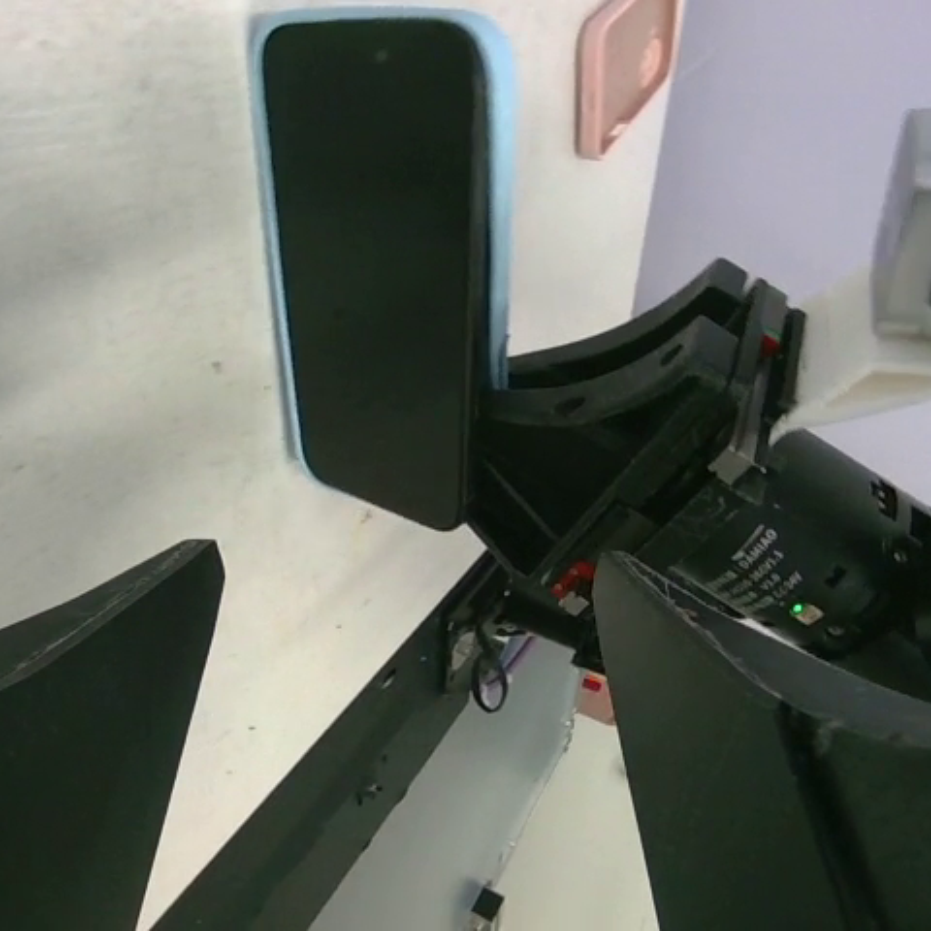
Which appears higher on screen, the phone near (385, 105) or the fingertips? The phone near (385, 105) is higher in the frame.
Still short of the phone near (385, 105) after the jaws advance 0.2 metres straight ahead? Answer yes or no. no
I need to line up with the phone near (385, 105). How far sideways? Close to 0.009 metres left.
